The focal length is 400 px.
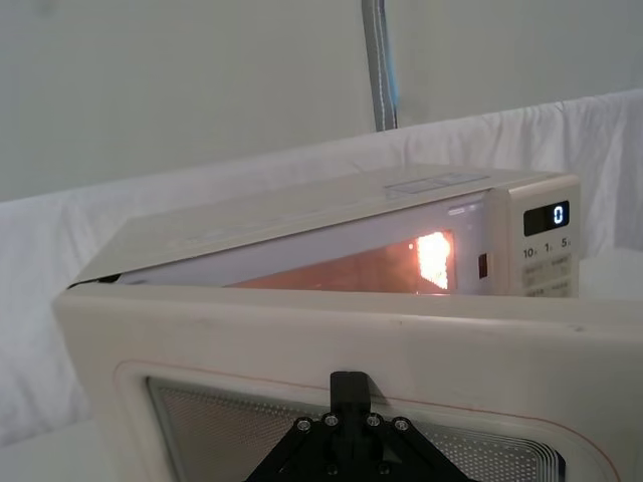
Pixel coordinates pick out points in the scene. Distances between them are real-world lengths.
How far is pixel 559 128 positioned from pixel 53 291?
937 millimetres

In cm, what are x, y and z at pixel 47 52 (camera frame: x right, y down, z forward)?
(-50.3, -34.5, 71.7)

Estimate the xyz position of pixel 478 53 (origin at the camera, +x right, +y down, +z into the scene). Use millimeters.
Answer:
(376, -460, 963)

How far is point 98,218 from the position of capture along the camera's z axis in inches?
21.92

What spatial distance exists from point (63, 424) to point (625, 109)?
121.0 centimetres

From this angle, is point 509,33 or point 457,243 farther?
point 509,33

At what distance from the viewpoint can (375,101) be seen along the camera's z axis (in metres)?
0.908

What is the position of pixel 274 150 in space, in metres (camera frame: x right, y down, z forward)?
(-0.108, -0.200, 0.863)

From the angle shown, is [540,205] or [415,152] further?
[415,152]

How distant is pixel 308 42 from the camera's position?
0.849 meters

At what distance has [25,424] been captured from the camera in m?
0.569

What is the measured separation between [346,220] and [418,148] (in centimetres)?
43.5

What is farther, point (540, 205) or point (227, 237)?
point (540, 205)

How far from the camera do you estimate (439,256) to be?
1.086 ft

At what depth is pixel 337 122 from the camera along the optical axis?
0.894 m

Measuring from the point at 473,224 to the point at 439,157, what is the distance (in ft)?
1.328

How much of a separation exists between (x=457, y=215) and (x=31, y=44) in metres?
0.810

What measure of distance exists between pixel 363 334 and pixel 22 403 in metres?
0.627

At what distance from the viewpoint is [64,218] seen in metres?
0.543

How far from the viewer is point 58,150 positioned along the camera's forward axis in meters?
0.746

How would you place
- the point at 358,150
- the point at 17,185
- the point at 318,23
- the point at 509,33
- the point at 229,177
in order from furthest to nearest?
the point at 509,33
the point at 318,23
the point at 17,185
the point at 358,150
the point at 229,177

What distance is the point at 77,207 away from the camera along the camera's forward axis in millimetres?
549

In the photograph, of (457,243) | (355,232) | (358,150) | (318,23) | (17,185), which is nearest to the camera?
(355,232)
